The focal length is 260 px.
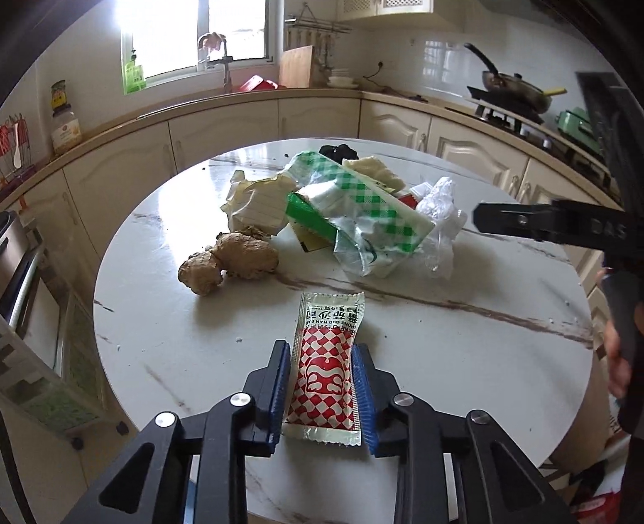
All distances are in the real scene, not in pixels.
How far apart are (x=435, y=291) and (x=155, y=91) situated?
62.35 inches

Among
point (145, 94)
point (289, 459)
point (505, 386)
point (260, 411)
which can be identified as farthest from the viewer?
point (145, 94)

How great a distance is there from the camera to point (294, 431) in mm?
101

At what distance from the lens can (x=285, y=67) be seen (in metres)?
1.152

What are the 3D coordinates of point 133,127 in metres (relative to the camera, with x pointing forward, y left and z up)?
(0.647, 0.644, 0.483)

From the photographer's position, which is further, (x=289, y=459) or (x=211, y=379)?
(x=211, y=379)

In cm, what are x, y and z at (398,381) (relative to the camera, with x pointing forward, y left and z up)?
(13.3, -4.3, -6.6)

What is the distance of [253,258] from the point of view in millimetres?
186

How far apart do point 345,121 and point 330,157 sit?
38.72 inches

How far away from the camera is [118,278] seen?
7.31 inches

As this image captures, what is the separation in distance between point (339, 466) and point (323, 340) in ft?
0.214

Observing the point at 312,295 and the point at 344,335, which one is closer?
the point at 344,335

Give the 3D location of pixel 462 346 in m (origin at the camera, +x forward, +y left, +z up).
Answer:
(0.150, -0.093, -0.054)

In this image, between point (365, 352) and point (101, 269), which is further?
point (101, 269)

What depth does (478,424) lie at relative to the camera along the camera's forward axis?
5.9cm

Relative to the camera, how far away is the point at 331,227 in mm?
209

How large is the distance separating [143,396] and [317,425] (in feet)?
0.337

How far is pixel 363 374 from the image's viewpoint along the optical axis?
3.71 inches

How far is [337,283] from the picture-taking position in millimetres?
189

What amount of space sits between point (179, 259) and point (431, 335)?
0.208 meters

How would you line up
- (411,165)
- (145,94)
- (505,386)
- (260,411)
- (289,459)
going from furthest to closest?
(145,94) > (411,165) > (505,386) > (289,459) > (260,411)

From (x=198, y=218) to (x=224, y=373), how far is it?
0.603ft

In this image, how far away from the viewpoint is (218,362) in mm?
136
